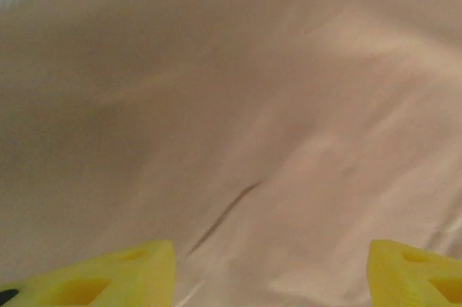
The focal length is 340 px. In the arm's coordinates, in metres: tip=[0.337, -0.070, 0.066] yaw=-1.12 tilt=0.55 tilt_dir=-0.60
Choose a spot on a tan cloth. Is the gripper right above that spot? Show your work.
Tan cloth: pixel (270, 99)
Where the gripper would land: (212, 198)
Error right in the image ≈ 0.027 m
Error up in the image ≈ 0.039 m
Image right, in the arm's axes = (cos(yaw), sin(yaw)) = (cos(-1.12), sin(-1.12)) = (0.436, -0.900)
Image up, in the arm's axes = (-sin(yaw), cos(yaw)) = (0.900, 0.436)
Move = error right × image right + error up × image up = 0.027 × (0.436, -0.900) + 0.039 × (0.900, 0.436) = (0.047, -0.007) m
Target = tip + move = (0.337, -0.070) + (0.047, -0.007) = (0.384, -0.077) m
Distance to move = √(0.047² + (-0.007)²) = 0.048 m
Lined up (within 0.02 m)? 0.048 ≥ 0.02, so no
